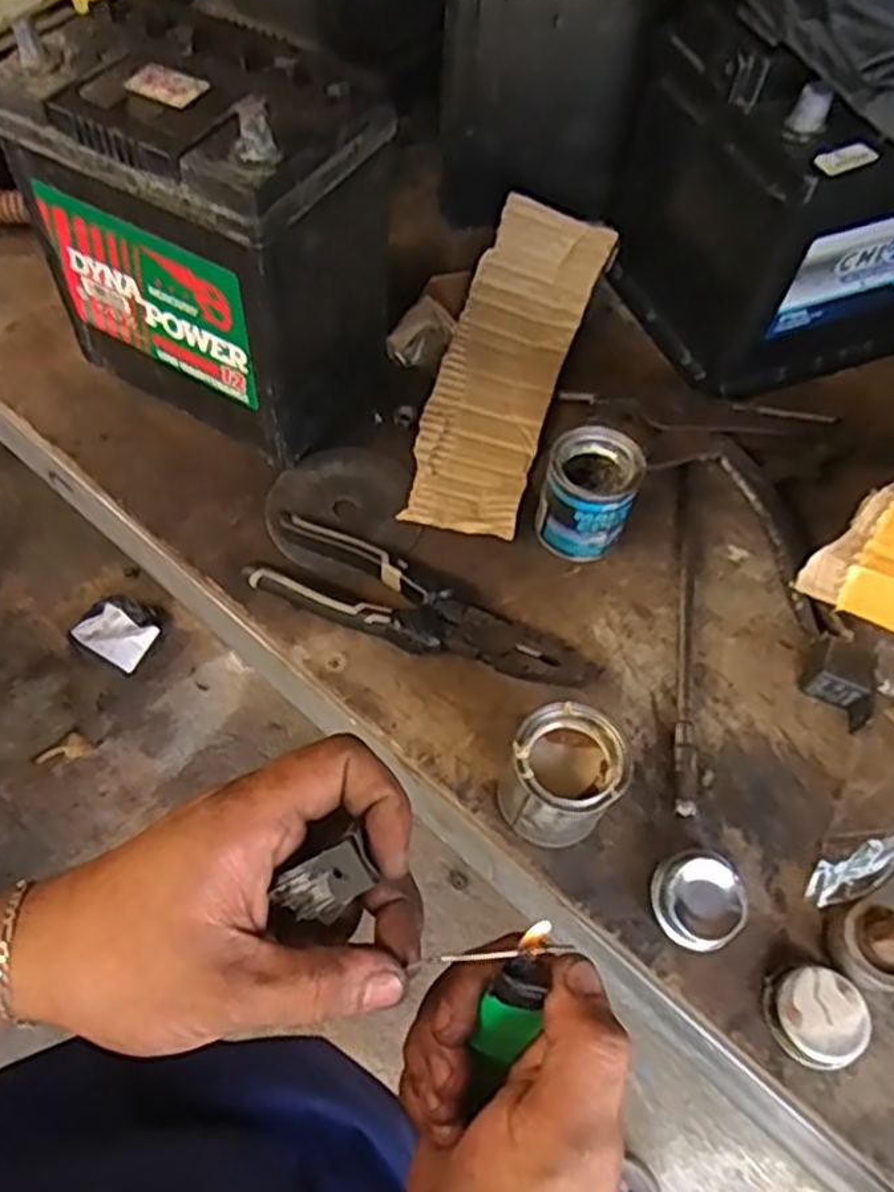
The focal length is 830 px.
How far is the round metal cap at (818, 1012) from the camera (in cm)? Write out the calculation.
Edges: (766, 1019), (872, 1019)
Physical size across the line of sight ~ 4.9 cm
Size in the image = 872 - 766 = 106 px
Depth = focal length * physical size / size in the image = 830 * 4.9 / 106 = 38.4 cm
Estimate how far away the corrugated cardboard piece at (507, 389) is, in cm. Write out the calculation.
Edges: (560, 212), (448, 530)
Physical size across the line of sight ~ 23.3 cm
Size in the image = sqrt((560 - 448)**2 + (530 - 212)**2) = 337 px
Depth = focal length * physical size / size in the image = 830 * 23.3 / 337 = 57.4 cm
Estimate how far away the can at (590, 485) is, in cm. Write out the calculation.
Edges: (611, 427), (561, 559)
Physical size across the line of sight ~ 8.6 cm
Size in the image = sqrt((611 - 561)**2 + (559 - 427)**2) = 141 px
Depth = focal length * physical size / size in the image = 830 * 8.6 / 141 = 50.6 cm
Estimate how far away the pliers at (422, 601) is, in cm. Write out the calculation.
Edges: (270, 530), (599, 666)
Physical size across the line of sight ~ 21.2 cm
Size in the image = sqrt((599 - 270)**2 + (666 - 530)**2) = 356 px
Depth = focal length * physical size / size in the image = 830 * 21.2 / 356 = 49.4 cm
